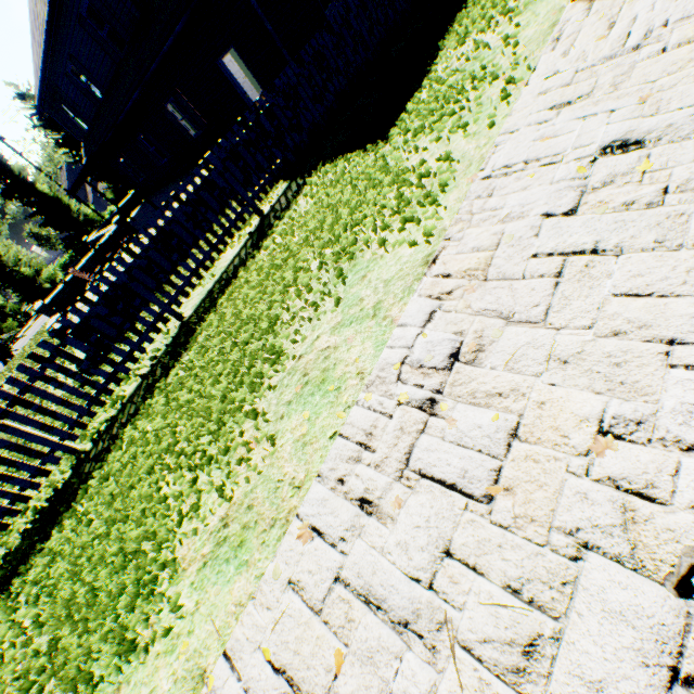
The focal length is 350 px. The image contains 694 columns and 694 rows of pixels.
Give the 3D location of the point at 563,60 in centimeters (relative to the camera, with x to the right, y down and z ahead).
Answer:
(236, -313, 379)

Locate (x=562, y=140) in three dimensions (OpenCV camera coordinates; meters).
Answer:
(1.91, -1.83, 3.08)

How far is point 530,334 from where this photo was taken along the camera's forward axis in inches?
87.6

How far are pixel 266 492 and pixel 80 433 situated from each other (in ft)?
16.3

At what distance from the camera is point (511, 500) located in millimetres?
1781

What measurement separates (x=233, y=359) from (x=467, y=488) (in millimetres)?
3185

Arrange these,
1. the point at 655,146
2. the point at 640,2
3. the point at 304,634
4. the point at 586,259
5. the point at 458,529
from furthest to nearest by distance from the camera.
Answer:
the point at 640,2 > the point at 655,146 > the point at 586,259 > the point at 304,634 > the point at 458,529

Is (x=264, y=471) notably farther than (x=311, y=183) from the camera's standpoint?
No

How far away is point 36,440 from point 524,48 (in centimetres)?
878

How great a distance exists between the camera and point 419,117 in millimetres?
5125

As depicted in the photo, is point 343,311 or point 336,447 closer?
point 336,447

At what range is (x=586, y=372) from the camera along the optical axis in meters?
1.91

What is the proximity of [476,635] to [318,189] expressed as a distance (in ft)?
19.5

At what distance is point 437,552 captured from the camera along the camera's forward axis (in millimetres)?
1842

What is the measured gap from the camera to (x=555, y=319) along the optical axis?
219 centimetres

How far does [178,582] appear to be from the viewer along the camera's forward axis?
283 centimetres

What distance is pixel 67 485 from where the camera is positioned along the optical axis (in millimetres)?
5090

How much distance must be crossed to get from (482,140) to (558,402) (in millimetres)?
3366

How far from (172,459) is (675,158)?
508 centimetres

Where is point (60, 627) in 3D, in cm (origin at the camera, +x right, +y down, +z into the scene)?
(-275, 269, 333)

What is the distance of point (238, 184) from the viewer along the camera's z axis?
6672mm

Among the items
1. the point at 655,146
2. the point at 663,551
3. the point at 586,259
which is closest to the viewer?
the point at 663,551
